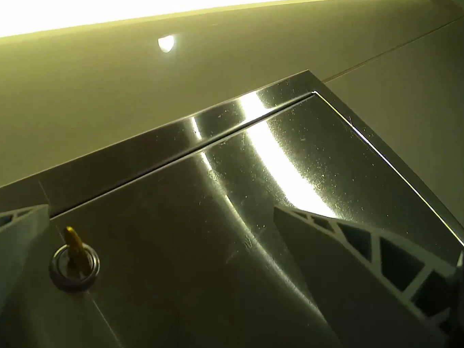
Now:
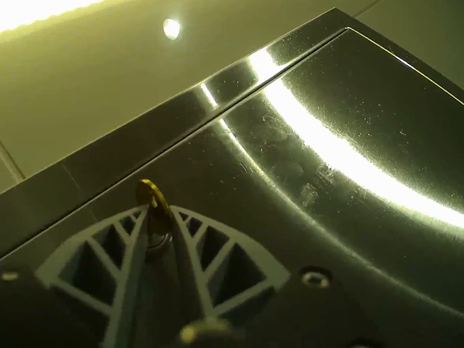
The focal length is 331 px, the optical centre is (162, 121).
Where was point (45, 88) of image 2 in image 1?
[15, 107]
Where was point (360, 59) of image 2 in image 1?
[317, 126]
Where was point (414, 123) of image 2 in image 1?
[352, 197]
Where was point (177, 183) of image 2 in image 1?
[115, 222]
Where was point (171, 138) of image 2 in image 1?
[120, 178]
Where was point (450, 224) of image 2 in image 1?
hidden
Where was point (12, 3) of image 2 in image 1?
[3, 13]
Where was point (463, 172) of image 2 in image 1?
hidden
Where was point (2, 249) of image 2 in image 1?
out of view
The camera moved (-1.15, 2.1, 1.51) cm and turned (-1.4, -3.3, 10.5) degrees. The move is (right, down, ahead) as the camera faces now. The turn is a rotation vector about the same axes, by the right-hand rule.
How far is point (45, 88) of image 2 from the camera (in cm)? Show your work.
In image 1: (15, 107)
Lens distortion: small
Without the rotation = (15, 107) rotated by (1.4, 3.3, -10.5) degrees = (36, 124)
Parallax in y = 124 − 88 = 36 px
Pixels from centre = 124 − 121 = 3 px
Depth = (focal length × move down − pixels from centre × move ahead) ÷ parallax = (331 × 2.1 − 3 × 1.51) ÷ 36 = (695.1 − 4.53) ÷ 36 = 690.57 ÷ 36 = 19.2 cm
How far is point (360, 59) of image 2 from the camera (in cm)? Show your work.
In image 1: (317, 126)
Lens distortion: too large to triangulate
Estimated depth ≈ 24.3 cm
